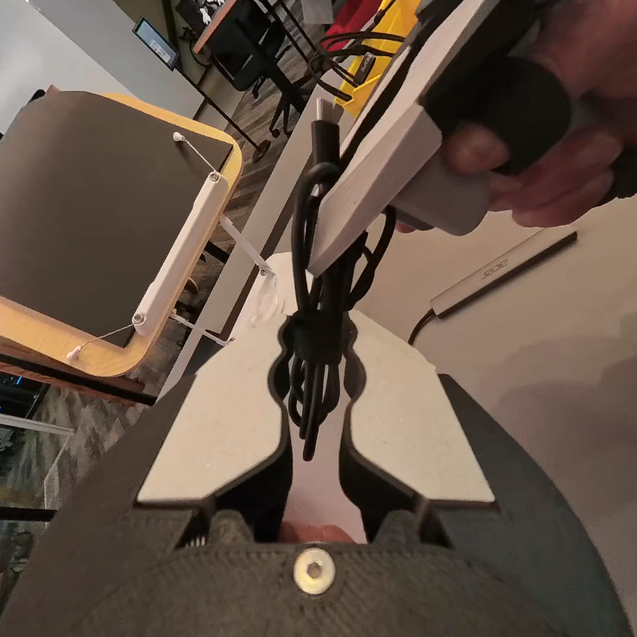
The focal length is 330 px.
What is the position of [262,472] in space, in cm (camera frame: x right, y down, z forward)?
(-1.2, 3.2, 6.5)

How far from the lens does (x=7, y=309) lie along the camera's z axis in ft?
1.250

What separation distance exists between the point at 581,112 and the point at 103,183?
1.566 ft

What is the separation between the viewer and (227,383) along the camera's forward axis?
89 mm

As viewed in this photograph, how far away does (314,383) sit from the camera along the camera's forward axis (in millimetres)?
143

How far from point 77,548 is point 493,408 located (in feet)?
0.868

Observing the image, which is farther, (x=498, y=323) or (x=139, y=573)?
(x=498, y=323)

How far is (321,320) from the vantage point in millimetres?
136

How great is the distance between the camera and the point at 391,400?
0.083 metres

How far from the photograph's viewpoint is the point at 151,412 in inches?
3.13

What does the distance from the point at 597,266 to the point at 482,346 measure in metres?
0.097

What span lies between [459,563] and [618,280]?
10.82 inches

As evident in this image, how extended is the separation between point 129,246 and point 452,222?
1.257 feet

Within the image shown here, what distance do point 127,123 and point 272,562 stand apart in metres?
0.547

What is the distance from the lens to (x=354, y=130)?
0.148 meters

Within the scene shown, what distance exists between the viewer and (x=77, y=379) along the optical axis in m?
1.738

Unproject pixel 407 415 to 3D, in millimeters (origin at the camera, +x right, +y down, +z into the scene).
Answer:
(22, 24, 78)

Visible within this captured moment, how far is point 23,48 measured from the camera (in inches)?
138.81

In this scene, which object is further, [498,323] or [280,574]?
[498,323]

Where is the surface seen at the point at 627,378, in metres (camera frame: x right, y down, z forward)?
(0.195, 0.039, 0.206)
